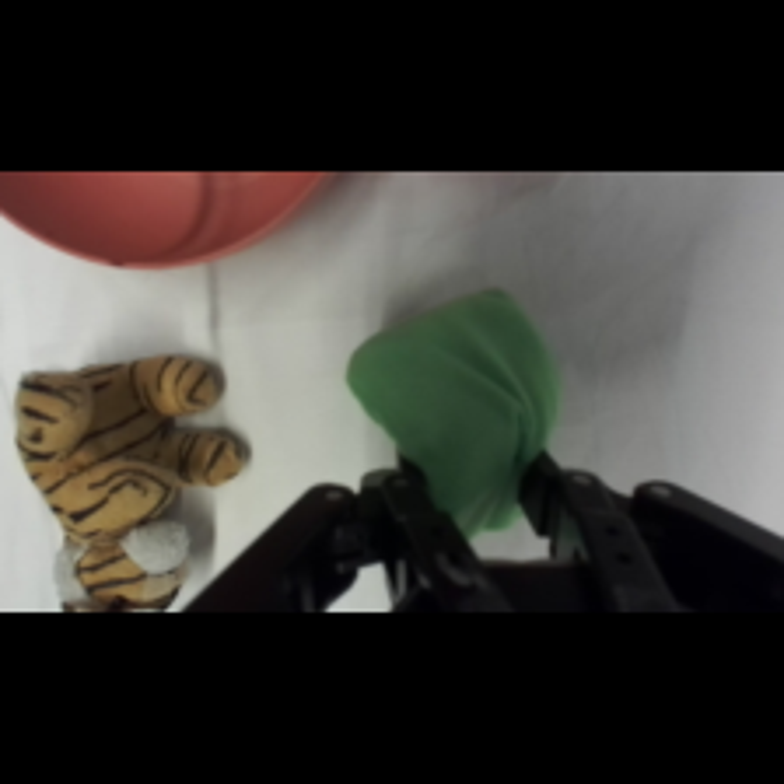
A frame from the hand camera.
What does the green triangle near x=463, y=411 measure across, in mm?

61 millimetres.

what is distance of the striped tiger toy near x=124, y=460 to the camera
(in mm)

182 millimetres.

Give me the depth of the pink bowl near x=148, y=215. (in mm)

186 millimetres.

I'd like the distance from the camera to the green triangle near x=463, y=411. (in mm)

139 millimetres.

